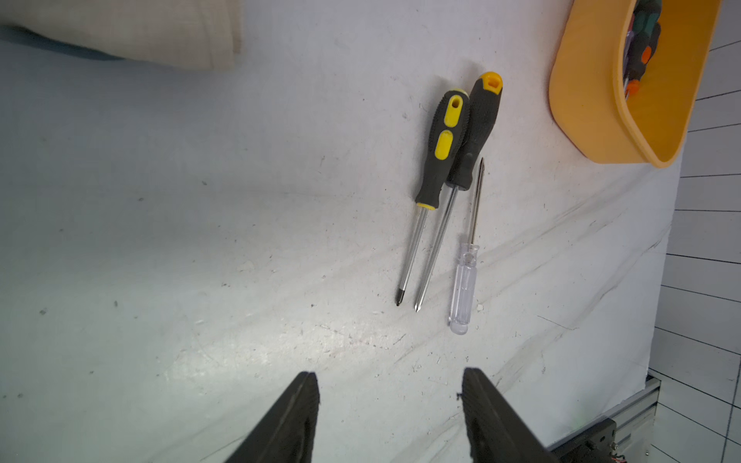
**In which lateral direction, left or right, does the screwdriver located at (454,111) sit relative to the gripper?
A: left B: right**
B

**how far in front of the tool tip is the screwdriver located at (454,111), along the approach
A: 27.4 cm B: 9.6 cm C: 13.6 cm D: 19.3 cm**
C

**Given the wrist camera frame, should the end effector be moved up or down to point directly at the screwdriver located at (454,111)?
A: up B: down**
A

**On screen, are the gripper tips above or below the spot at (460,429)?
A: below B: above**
B

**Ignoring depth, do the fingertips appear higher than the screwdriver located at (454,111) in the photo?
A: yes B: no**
B

